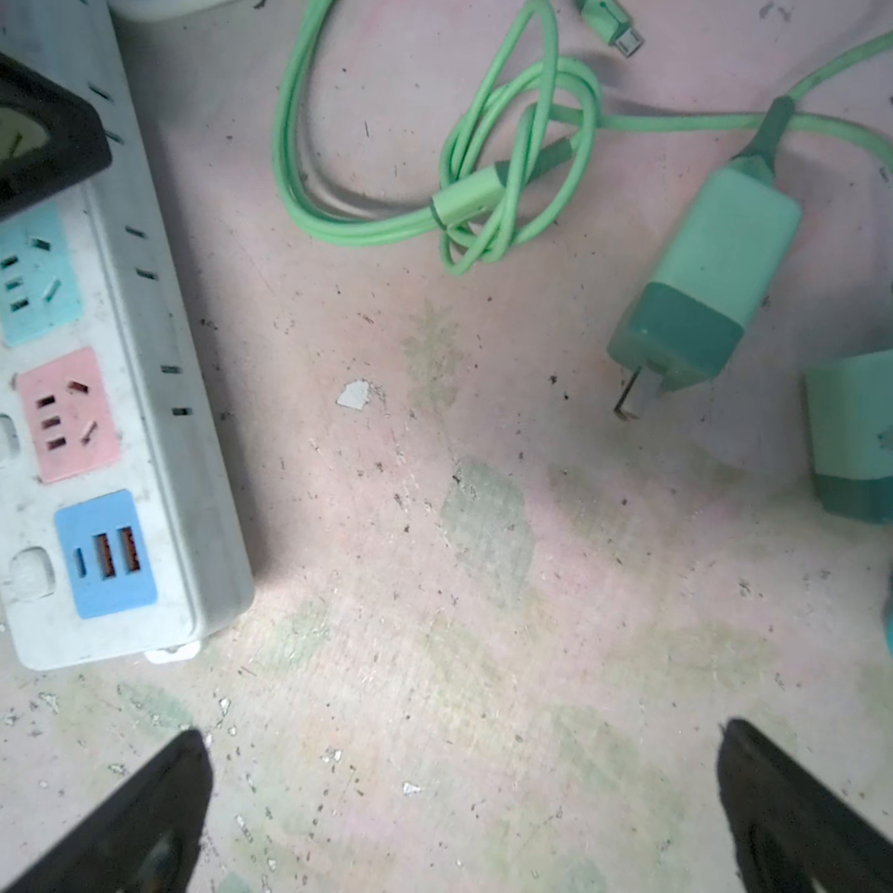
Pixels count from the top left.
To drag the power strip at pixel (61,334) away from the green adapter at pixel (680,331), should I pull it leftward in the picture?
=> yes
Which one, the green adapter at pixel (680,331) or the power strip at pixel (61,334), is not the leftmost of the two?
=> the green adapter
